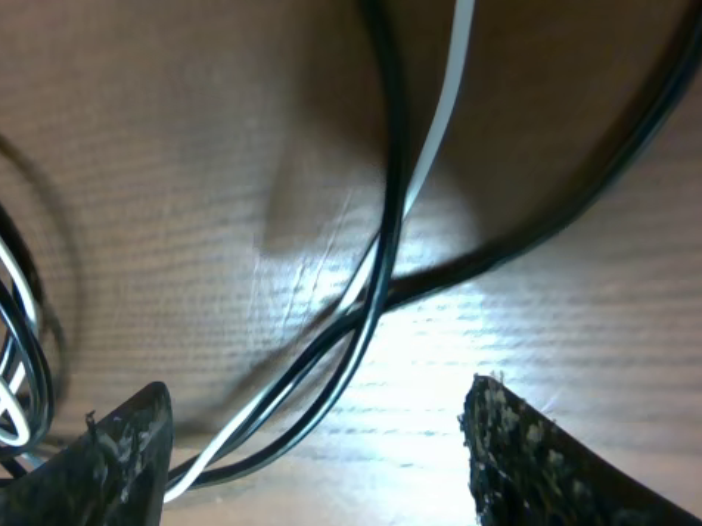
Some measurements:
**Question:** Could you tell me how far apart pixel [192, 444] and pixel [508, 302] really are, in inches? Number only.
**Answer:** 4.5

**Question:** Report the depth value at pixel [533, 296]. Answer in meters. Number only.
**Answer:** 0.121

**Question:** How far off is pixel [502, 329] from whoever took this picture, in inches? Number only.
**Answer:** 5.0

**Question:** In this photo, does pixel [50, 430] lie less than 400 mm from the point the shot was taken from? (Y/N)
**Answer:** Y

